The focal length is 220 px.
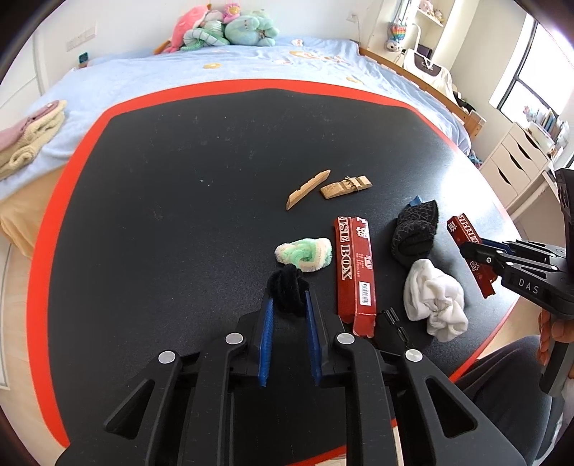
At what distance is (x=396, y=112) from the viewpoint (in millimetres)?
370

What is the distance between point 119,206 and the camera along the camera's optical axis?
0.154 m

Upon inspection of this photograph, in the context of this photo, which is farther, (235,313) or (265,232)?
(265,232)

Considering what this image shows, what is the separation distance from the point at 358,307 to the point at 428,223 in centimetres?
9.2

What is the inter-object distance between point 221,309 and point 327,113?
302 mm

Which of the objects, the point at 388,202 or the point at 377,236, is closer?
the point at 377,236

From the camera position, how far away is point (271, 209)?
0.177 m

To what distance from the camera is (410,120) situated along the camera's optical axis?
363 mm

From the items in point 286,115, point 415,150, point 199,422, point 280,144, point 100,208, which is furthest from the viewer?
point 415,150

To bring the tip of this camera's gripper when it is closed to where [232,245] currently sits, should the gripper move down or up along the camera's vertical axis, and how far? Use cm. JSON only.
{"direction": "up", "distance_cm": 3.3}

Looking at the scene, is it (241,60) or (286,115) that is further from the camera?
(241,60)

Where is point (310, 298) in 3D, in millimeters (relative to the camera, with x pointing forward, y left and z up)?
(110, -11, -28)

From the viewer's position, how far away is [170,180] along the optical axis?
177 mm

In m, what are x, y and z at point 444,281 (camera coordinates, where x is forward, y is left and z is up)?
(0.123, -0.106, -0.027)

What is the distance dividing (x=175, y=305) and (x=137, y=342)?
0.040 metres

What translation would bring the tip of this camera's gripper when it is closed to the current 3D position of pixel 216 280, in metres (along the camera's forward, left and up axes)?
(0.010, 0.049, 0.010)

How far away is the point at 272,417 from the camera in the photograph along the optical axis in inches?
3.97

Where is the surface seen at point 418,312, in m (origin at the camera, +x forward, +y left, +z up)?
(0.127, -0.088, -0.048)

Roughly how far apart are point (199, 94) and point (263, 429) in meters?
0.418

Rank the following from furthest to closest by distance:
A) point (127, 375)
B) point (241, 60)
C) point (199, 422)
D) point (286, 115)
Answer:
point (241, 60) → point (286, 115) → point (127, 375) → point (199, 422)

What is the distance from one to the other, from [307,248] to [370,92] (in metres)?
0.478

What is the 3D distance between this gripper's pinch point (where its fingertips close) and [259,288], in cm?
2.4

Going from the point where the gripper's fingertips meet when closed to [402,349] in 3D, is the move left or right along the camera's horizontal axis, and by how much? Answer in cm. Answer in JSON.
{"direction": "right", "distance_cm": 7.2}

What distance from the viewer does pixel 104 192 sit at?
158 mm

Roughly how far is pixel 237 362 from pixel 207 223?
4.54 inches

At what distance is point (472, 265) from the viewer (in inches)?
6.23

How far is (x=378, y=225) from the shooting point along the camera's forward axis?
7.43 inches
